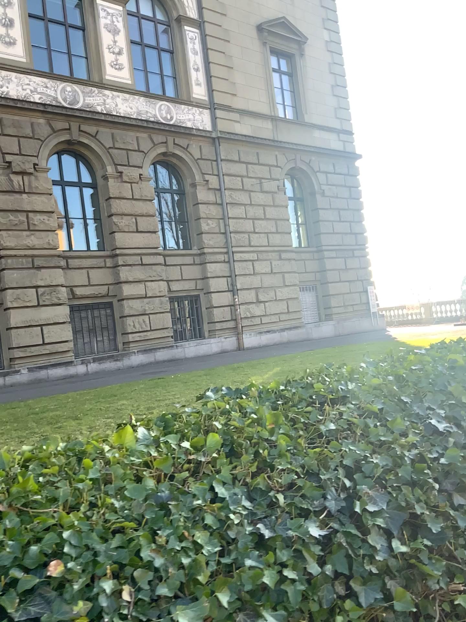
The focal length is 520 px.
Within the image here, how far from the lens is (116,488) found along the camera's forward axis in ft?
3.97

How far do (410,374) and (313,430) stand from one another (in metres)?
0.74

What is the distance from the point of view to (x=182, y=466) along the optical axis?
4.48 ft

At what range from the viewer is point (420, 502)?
1.42 m

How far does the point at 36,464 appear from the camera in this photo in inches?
51.3

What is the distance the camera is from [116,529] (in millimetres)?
1084

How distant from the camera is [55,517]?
1094 mm

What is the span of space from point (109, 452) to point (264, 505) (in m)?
0.44

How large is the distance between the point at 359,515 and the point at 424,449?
0.39m

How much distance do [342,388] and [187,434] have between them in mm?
694

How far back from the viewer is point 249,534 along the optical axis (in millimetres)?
1177

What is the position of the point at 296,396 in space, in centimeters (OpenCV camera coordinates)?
(23, 33, 183)

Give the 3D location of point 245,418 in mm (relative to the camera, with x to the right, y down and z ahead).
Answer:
(42, 361, 1640)

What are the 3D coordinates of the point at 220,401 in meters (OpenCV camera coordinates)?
(-0.04, 0.34, 1.83)

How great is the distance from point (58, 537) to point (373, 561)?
71cm

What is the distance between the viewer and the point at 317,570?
113 cm

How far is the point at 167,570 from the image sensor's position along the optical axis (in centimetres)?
102
